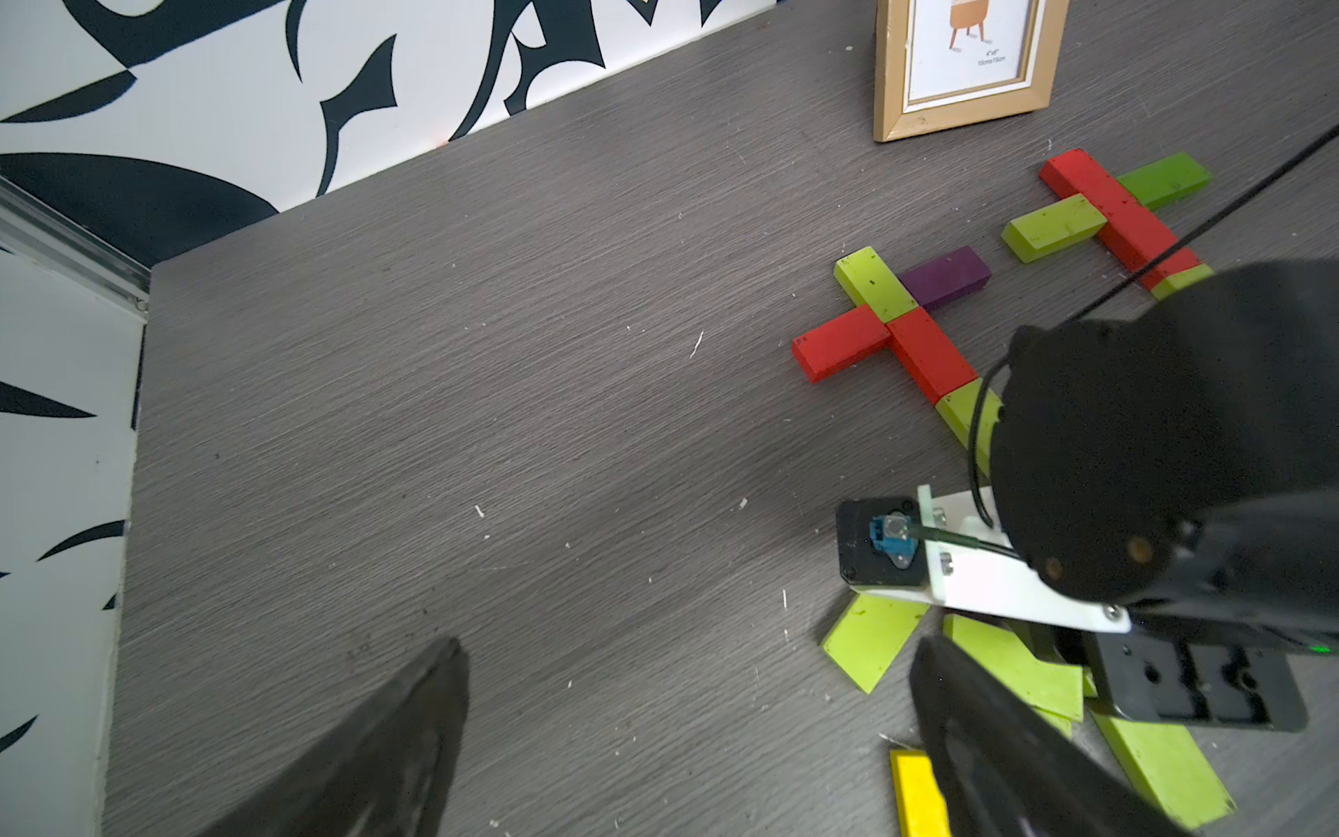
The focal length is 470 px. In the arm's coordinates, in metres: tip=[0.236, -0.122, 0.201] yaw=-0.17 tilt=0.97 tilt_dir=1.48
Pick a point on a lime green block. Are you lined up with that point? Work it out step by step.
Lime green block: pixel (872, 286)
Where the gripper would land if lowered vertically: (721, 671)
Offset right in the picture: about 0.118 m
Offset up in the picture: about 0.227 m
Picture right, in the arm's axes = (cos(yaw), sin(yaw)) = (cos(-0.17), sin(-0.17)) = (0.986, -0.169)
Picture up, in the arm's axes = (-sin(yaw), cos(yaw)) = (0.169, 0.986)
Move = offset right * picture right + offset up * picture up = 0.118 * (0.986, -0.169) + 0.227 * (0.169, 0.986) = (0.155, 0.204) m
Target = tip + move = (0.236, -0.122) + (0.155, 0.204) = (0.391, 0.082) m
Length of the move = sqrt(0.155^2 + 0.204^2) = 0.256 m
Lined up (within 0.02 m)? 0.256 >= 0.02, so no
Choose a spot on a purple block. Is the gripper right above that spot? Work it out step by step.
Purple block: pixel (955, 274)
Where the gripper would land if lowered vertically: (721, 671)
Offset right in the picture: about 0.176 m
Offset up in the picture: about 0.231 m
Picture right, in the arm's axes = (cos(yaw), sin(yaw)) = (cos(-0.17), sin(-0.17)) = (0.986, -0.169)
Picture up, in the arm's axes = (-sin(yaw), cos(yaw)) = (0.169, 0.986)
Move = offset right * picture right + offset up * picture up = 0.176 * (0.986, -0.169) + 0.231 * (0.169, 0.986) = (0.213, 0.198) m
Target = tip + move = (0.236, -0.122) + (0.213, 0.198) = (0.449, 0.076) m
Length of the move = sqrt(0.213^2 + 0.198^2) = 0.291 m
Lined up (within 0.02 m)? 0.291 >= 0.02, so no
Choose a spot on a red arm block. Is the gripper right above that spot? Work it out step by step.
Red arm block: pixel (1137, 236)
Where the gripper would land if lowered vertically: (721, 671)
Offset right in the picture: about 0.303 m
Offset up in the picture: about 0.250 m
Picture right, in the arm's axes = (cos(yaw), sin(yaw)) = (cos(-0.17), sin(-0.17)) = (0.986, -0.169)
Picture up, in the arm's axes = (-sin(yaw), cos(yaw)) = (0.169, 0.986)
Move = offset right * picture right + offset up * picture up = 0.303 * (0.986, -0.169) + 0.250 * (0.169, 0.986) = (0.341, 0.195) m
Target = tip + move = (0.236, -0.122) + (0.341, 0.195) = (0.577, 0.073) m
Length of the move = sqrt(0.341^2 + 0.195^2) = 0.393 m
Lined up (within 0.02 m)? 0.393 >= 0.02, so no
